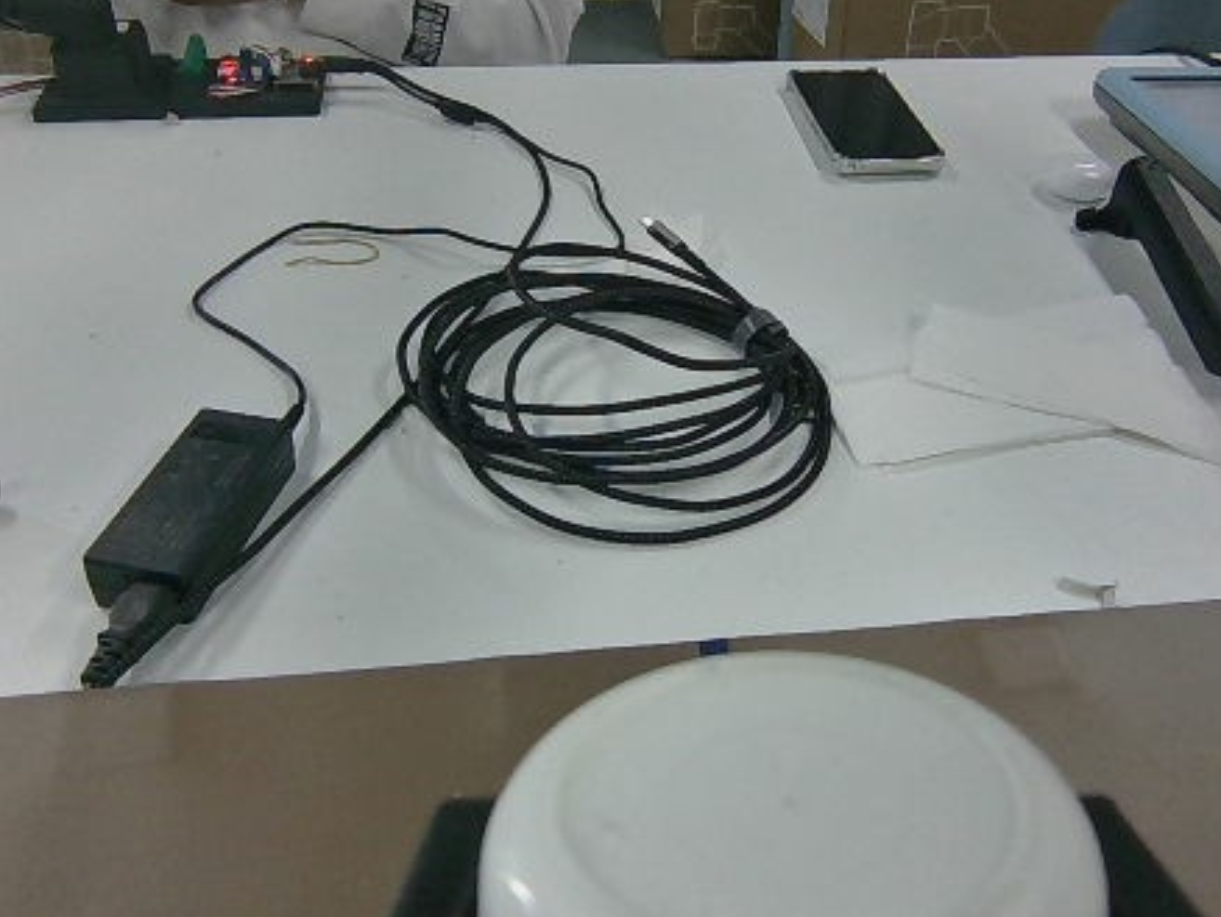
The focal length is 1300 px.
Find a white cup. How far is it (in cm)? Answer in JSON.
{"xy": [759, 854], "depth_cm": 12.1}
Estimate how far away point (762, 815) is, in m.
0.12
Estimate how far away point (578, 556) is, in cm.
58.9
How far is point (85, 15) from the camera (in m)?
0.91
